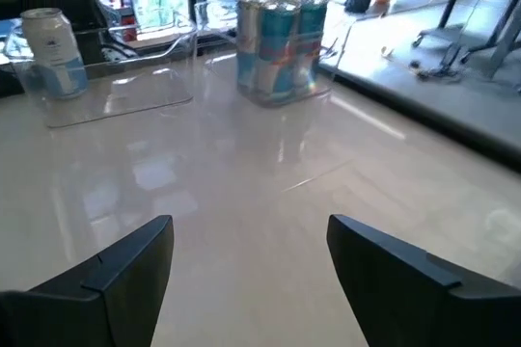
Question: If the wrist rolled 180 degrees so the camera is upside down, would the white-and-blue soda can at 46,25 show up to the right or left of the blue soda can at 282,39?
1: left 2: right
Answer: 2

Question: From the viewpoint of someone standing in front of the camera but facing toward the lens, on which side, right or left, does the white-and-blue soda can at 46,25 sit relative to the blue soda can at 282,39?
1: right 2: left
Answer: 1

